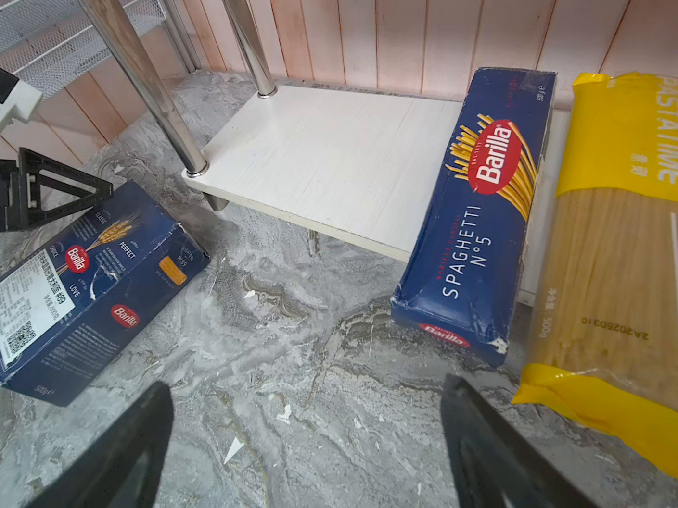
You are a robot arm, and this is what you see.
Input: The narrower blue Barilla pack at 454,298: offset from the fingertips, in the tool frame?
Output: 9.0 cm to the right, 4.3 cm down and 9.4 cm forward
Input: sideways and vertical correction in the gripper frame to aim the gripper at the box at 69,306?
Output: 22.8 cm to the left and 12.3 cm down
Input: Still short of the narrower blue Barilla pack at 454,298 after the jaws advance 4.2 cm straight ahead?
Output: Yes
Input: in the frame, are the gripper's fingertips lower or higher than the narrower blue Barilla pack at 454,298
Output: Lower
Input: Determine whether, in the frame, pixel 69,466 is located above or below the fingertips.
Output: Below
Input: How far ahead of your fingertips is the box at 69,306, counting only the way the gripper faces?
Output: 17.6 cm
